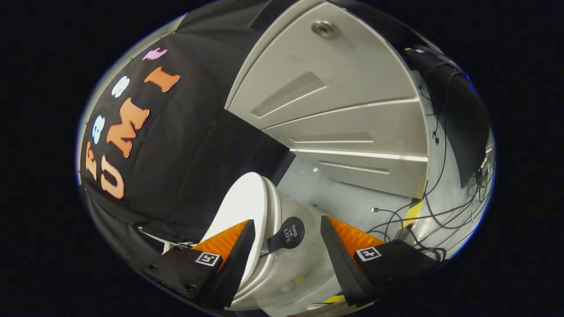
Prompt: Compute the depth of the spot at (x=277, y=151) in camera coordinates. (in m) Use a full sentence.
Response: Seen from the camera, the spot at (x=277, y=151) lies at a depth of 1.307 metres.

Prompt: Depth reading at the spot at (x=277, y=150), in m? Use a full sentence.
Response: The estimated depth of the spot at (x=277, y=150) from the camera is 1.298 metres.

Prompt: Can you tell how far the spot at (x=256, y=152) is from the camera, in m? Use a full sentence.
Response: From the viewpoint of this photo, the spot at (x=256, y=152) is 1.188 metres away.

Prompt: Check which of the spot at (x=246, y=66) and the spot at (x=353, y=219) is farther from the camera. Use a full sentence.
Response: Between the spot at (x=246, y=66) and the spot at (x=353, y=219), the greater distance from the camera belongs to the spot at (x=353, y=219).

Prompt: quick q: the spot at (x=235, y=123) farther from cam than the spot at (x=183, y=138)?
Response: yes

